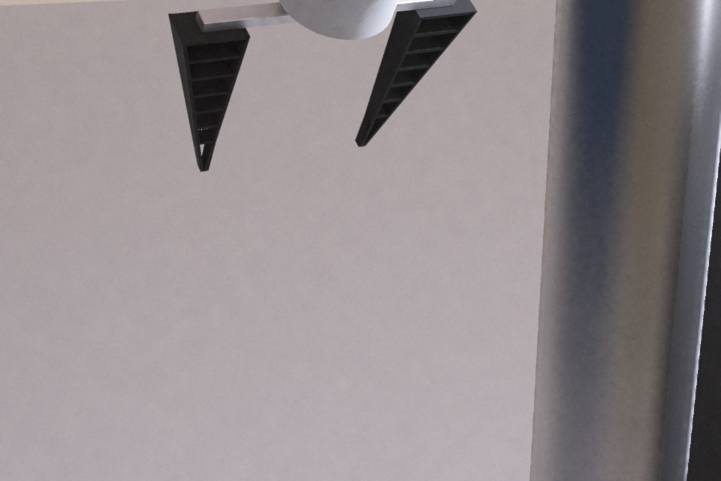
how much behind point 692,214 is point 526,440
Report lengths in cm. A rough figure will do. 225 centimeters
Which object has the greater depth, point 544,40 or point 719,92? point 544,40
please estimate depth for point 496,300
Report lengths in cm. A rough figure will do. 310 centimeters
